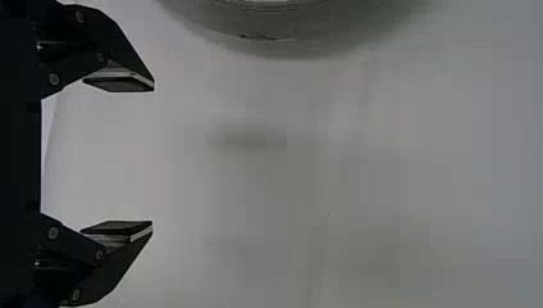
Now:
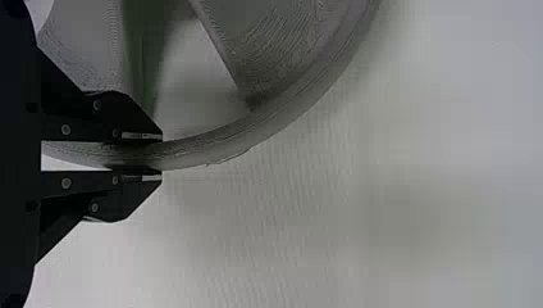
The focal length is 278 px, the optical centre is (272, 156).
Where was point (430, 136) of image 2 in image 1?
[432, 67]
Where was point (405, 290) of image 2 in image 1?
[374, 186]
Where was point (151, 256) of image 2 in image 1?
[178, 103]
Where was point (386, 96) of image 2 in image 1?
[403, 24]
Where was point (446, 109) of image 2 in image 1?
[451, 48]
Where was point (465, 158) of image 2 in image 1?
[456, 92]
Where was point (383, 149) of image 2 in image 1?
[389, 67]
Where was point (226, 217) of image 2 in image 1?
[245, 88]
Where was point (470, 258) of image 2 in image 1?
[435, 175]
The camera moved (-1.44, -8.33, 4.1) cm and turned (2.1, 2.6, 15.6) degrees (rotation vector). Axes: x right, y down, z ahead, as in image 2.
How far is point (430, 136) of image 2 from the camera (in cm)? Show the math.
In image 1: (432, 67)
Lens distortion: small
Without the rotation = (432, 67) rotated by (-2.1, -2.6, -15.6) degrees = (387, 43)
Disparity in y = 43 − 136 = -93 px
Pixels from centre = 43 − 156 = -113 px
Depth = (focal length × move down − pixels from centre × move ahead) ÷ disparity = (278 × (-8.33) − (-113) × 4.1) ÷ (-93) = (-2315.74 − (-463.3)) ÷ (-93) = -1852.44 ÷ (-93) = 19.9 cm
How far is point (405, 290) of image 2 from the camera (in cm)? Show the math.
In image 1: (374, 186)
Lens distortion: small
Without the rotation = (374, 186) rotated by (-2.1, -2.6, -15.6) degrees = (366, 169)
Disparity in y = 169 − 290 = -121 px
Pixels from centre = 169 − 156 = 13 px
Depth = (focal length × move down − pixels from centre × move ahead) ÷ disparity = (278 × (-8.33) − 13 × 4.1) ÷ (-121) = (-2315.74 − 53.3) ÷ (-121) = -2369.04 ÷ (-121) = 19.6 cm
